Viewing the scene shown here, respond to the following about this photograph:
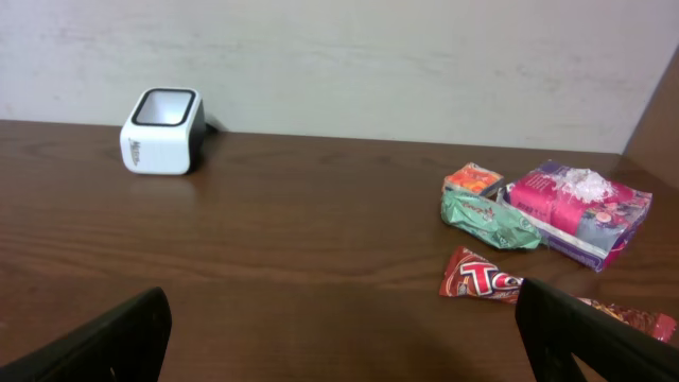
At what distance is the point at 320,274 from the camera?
0.33 m

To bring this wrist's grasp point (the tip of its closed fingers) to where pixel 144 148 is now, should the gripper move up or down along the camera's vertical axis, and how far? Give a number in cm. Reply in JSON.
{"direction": "up", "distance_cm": 8.8}

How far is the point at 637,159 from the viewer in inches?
24.26

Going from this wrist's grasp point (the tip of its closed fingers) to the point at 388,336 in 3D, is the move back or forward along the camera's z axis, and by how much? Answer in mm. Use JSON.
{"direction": "forward", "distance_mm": 183}

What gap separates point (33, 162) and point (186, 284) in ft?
1.15

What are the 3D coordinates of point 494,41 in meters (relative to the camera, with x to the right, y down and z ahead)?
(0.251, -0.234, 0.542)

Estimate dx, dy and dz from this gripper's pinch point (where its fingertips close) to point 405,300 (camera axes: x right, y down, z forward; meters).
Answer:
(0.063, 0.066, 0.217)

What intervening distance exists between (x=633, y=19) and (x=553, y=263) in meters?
0.45

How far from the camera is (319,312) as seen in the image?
29.5 centimetres

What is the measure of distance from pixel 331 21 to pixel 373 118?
0.559ft

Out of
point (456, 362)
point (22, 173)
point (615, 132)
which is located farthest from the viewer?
point (615, 132)

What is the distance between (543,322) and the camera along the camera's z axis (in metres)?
0.08

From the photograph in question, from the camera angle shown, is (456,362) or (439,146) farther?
(439,146)

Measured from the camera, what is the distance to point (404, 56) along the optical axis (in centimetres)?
54.8

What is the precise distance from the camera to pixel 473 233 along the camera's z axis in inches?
15.44

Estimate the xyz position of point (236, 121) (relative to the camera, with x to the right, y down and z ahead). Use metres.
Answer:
(-0.174, -0.118, 0.595)

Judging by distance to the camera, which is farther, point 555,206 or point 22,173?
point 22,173

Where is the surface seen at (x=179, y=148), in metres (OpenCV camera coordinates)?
(-0.200, -0.053, 0.437)

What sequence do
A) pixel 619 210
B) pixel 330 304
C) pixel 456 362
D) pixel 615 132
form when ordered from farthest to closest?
pixel 615 132, pixel 619 210, pixel 330 304, pixel 456 362

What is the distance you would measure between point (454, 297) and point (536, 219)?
5.93 inches

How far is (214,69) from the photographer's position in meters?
0.55

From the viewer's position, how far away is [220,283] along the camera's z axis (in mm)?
314

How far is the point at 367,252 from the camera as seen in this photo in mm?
365

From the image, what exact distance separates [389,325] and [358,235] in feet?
0.40

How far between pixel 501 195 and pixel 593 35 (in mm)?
352

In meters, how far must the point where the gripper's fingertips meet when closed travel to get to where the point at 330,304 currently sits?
0.22
